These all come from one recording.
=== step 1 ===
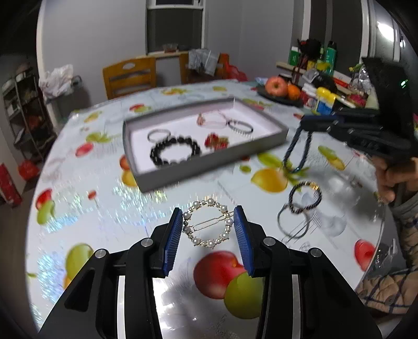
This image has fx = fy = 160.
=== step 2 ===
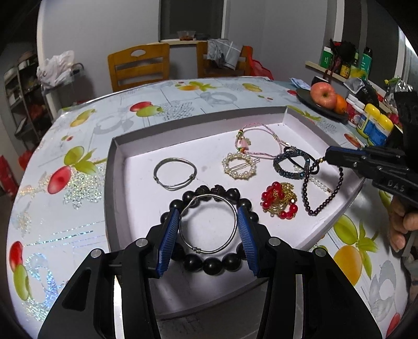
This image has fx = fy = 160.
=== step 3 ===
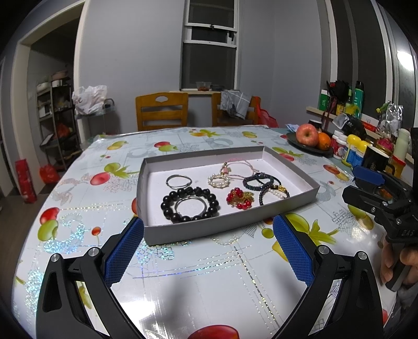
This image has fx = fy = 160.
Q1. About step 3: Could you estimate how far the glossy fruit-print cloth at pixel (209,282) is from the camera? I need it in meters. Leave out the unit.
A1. 0.141

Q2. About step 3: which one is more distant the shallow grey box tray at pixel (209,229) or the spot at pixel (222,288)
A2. shallow grey box tray at pixel (209,229)

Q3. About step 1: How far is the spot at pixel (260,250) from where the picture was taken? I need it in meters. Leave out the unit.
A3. 0.075

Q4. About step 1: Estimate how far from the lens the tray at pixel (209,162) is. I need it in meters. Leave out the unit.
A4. 0.232

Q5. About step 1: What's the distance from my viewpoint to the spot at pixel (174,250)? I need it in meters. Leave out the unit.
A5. 0.088

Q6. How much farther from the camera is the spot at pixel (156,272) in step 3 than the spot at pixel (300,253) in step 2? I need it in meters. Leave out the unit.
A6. 0.076

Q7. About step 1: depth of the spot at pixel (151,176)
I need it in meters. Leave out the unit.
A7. 0.196

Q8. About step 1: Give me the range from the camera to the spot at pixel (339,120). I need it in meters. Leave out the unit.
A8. 0.139

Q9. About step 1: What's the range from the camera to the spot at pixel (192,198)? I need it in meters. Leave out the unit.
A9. 0.208

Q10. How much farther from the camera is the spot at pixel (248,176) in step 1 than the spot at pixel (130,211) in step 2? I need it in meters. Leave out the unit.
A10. 0.097

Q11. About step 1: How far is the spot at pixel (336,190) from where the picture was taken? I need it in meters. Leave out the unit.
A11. 0.221

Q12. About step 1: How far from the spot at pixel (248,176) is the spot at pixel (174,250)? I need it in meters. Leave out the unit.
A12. 0.176

